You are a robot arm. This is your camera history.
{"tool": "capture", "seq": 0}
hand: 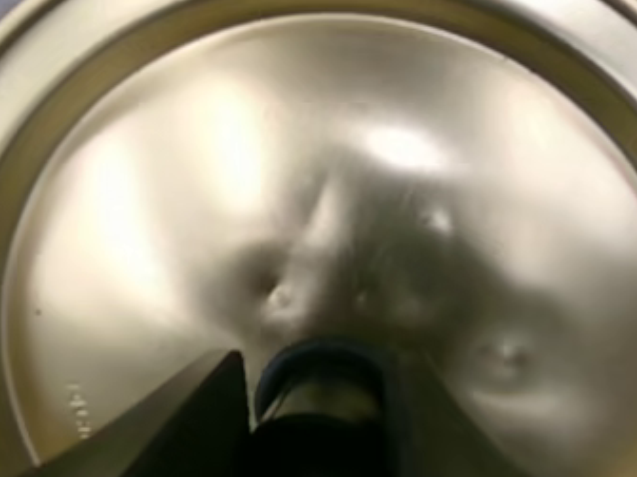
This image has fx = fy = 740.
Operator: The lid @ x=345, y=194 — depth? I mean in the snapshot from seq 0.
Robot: It's 15.1 centimetres away.
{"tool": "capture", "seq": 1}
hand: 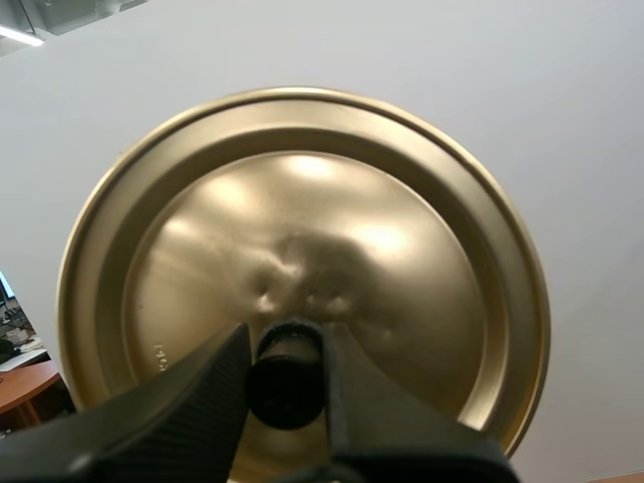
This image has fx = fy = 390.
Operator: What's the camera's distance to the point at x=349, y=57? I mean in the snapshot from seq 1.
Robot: 44.7 centimetres, roughly.
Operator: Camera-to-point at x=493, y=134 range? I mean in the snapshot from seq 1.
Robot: 45.8 centimetres or so.
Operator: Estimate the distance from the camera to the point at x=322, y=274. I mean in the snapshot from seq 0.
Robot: The point at x=322, y=274 sits about 15.3 centimetres away.
